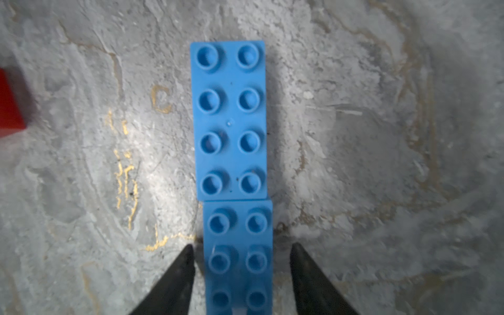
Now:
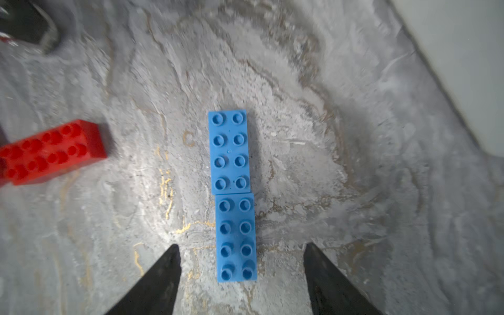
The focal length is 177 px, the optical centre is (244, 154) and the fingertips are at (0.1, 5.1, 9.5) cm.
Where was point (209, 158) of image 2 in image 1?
[194, 135]
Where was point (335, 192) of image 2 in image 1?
[405, 197]
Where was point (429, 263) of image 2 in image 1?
out of view
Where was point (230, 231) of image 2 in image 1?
[229, 265]
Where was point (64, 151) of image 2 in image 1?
out of view
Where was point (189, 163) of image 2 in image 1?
[163, 141]
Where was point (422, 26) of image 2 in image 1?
out of view
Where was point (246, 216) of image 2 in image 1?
[259, 240]
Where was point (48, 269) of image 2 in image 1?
out of view
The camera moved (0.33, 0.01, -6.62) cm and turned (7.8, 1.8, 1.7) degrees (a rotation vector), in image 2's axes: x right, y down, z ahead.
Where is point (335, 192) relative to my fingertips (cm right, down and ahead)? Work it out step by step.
Match in image 1: (405, 197)
Lens distortion: small
Without the rotation = (405, 197) rotated by (-7.8, -1.8, -1.7) degrees = (403, 217)
Disparity in x = 403 - 335 = 68 px
Pixels from centre = 403 - 244 = 159 px
Depth = (focal length × move right - pixels from centre × move ahead) / disparity = (177 × 0.33 - 159 × (-6.62)) / 68 = (58.41 - (-1052.58)) / 68 = 1110.99 / 68 = 16.3 cm
Right of the camera ≈ 8.5 cm
Down from the camera ≈ 3.3 cm
Offset = (right, down, depth) - fingertips = (8.5, 3.3, 16.3) - (0.1, 5.1, 9.5) = (8.4, -1.8, 6.8) cm
Between the fingers? no
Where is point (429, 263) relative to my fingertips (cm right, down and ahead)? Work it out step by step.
Match in image 1: out of view, so can't triangulate
Depth by eye ≈ 16.8 cm
Right of the camera ≈ 17.7 cm
Down from the camera ≈ 9.7 cm
Offset = (right, down, depth) - fingertips = (17.7, 9.7, 16.8) - (0.1, 5.1, 9.5) = (17.6, 4.6, 7.3) cm
Between the fingers? no
